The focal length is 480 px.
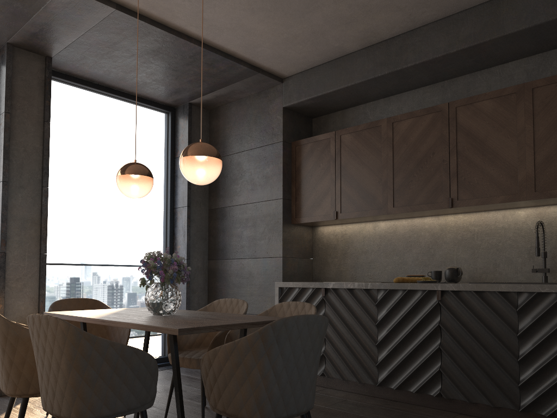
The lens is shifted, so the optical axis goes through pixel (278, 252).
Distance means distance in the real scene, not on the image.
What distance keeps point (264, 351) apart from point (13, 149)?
340 centimetres

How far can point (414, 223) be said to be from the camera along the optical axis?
14.5 feet

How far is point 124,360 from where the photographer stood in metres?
2.06

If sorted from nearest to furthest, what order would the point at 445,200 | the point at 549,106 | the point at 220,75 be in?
the point at 549,106 < the point at 445,200 < the point at 220,75

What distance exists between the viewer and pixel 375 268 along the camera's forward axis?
4.70m

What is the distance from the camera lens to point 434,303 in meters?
3.66

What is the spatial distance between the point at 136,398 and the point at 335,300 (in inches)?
97.6

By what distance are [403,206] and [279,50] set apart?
5.93 feet

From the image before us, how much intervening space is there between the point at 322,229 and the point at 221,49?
2042mm

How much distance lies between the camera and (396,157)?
13.8 feet

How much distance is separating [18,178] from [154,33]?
1.72 m

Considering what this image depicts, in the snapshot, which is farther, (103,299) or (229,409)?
(103,299)

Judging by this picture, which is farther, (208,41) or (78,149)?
(78,149)

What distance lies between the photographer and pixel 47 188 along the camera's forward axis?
4332 millimetres

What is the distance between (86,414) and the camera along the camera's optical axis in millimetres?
2001

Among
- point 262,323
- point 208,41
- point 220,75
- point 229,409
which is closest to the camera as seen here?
point 229,409

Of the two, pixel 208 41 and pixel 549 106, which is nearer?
pixel 549 106

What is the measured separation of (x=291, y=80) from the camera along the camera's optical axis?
16.1 feet

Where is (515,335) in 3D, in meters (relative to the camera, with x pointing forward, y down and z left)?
(3.25, 0.56, -1.61)

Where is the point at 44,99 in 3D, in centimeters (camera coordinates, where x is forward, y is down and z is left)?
(436, -139, 212)

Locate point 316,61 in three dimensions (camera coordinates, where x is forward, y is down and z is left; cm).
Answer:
(458, -183, -37)

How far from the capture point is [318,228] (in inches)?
205

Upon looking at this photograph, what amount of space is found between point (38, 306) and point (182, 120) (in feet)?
8.59
